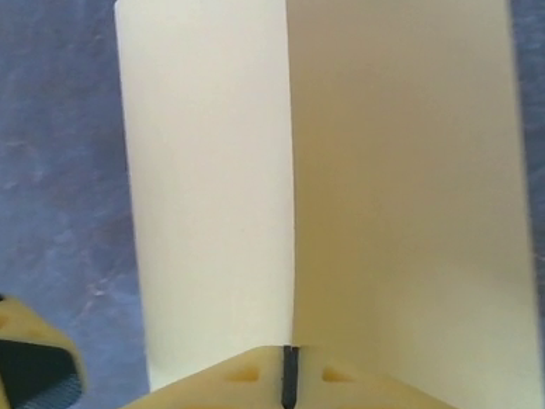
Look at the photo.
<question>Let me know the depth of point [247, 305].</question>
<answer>Roughly 164mm</answer>
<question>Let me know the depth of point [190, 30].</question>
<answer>Roughly 165mm</answer>
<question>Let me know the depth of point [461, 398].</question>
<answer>Roughly 117mm</answer>
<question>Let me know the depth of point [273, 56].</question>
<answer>Roughly 142mm</answer>
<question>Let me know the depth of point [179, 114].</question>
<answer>Roughly 175mm</answer>
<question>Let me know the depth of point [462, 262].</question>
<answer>Roughly 112mm</answer>
